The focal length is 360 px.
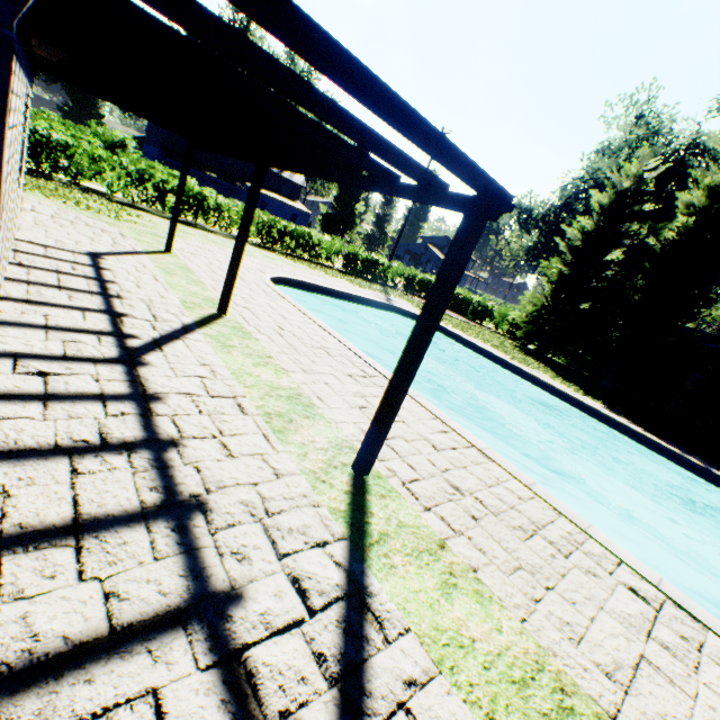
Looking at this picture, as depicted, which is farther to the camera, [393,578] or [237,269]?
[237,269]

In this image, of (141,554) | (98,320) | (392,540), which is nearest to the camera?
(141,554)

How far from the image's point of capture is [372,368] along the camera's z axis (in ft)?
25.3

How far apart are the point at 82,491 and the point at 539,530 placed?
4.65 meters

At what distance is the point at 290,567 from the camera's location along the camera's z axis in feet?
8.65

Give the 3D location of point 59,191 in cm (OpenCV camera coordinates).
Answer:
(-1037, -580, 1241)

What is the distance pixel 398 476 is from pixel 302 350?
358 cm

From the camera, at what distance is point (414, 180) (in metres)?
3.61

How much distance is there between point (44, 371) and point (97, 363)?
1.66ft

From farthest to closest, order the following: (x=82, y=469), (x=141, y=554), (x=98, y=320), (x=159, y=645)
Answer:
(x=98, y=320) → (x=82, y=469) → (x=141, y=554) → (x=159, y=645)

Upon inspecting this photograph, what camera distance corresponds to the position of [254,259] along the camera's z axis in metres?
15.4

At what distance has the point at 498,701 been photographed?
232cm

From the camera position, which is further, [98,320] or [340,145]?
[98,320]

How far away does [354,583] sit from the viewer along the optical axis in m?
2.72

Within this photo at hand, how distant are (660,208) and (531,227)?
1078 centimetres

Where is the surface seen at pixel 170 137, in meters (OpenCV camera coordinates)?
(-23.76, -27.85, 45.12)

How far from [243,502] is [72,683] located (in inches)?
56.6

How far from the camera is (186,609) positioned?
2.13 m

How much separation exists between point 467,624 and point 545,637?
28.7 inches

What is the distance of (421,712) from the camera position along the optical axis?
6.87ft

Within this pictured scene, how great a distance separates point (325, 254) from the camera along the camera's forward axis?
23547 mm

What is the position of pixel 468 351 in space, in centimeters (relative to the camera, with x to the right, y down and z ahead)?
(521, -40, 1727)

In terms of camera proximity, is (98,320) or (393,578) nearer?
(393,578)
